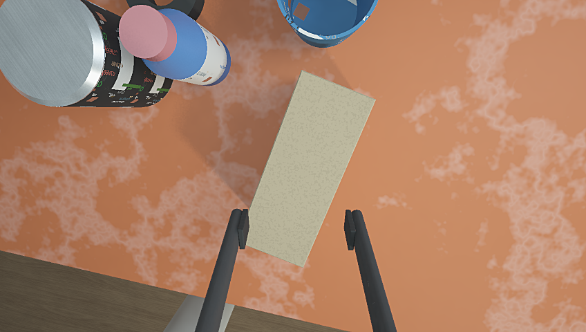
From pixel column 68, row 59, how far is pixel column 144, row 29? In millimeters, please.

55

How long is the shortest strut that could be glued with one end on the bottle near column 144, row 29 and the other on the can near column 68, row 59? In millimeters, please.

7

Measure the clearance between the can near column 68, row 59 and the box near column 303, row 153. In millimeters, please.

116

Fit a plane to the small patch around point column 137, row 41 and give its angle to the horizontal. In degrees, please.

0

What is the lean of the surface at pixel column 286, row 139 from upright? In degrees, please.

90

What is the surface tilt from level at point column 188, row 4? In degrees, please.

0

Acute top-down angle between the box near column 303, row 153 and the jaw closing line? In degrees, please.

69

